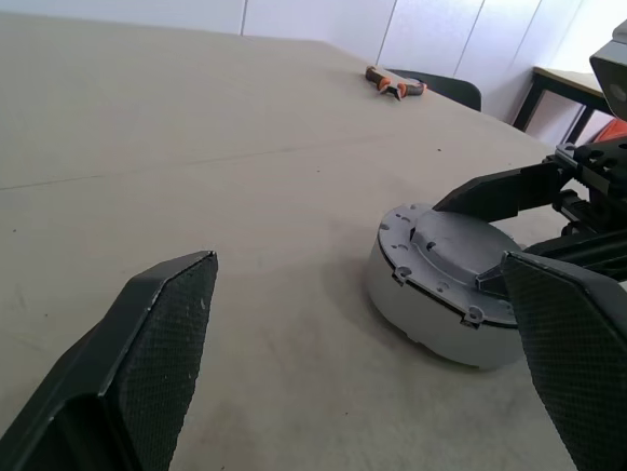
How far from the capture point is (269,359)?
18.1 cm

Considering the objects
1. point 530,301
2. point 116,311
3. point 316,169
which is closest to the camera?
point 116,311

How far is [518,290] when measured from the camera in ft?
0.315

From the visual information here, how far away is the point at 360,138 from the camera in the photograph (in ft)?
1.386

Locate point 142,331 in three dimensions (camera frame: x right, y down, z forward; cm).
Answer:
(-2.7, 1.5, 6.7)

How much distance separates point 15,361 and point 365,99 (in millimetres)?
491

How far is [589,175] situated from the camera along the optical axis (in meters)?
0.201

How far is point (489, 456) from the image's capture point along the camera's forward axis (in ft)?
0.549

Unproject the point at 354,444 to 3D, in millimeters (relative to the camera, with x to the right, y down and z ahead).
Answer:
(15, 79, 159)

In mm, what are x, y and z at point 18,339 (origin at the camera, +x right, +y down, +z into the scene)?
(-112, 40, 161)

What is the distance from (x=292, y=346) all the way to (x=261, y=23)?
2.157 ft

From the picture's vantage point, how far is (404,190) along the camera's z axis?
1.139ft

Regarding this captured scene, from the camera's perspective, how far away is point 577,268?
8.2 centimetres

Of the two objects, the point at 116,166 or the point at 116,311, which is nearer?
the point at 116,311

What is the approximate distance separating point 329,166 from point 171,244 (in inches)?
6.46

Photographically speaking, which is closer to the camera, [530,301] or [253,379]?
[530,301]

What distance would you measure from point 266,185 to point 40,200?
136 mm

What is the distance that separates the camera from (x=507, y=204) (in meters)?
0.234

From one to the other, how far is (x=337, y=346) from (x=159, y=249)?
10.4 cm

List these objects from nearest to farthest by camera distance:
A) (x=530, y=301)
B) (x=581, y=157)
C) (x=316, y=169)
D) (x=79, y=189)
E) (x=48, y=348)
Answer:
1. (x=530, y=301)
2. (x=48, y=348)
3. (x=581, y=157)
4. (x=79, y=189)
5. (x=316, y=169)

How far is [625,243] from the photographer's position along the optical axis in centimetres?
17.3

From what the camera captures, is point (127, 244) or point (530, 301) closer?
point (530, 301)

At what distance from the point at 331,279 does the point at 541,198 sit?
0.125 meters
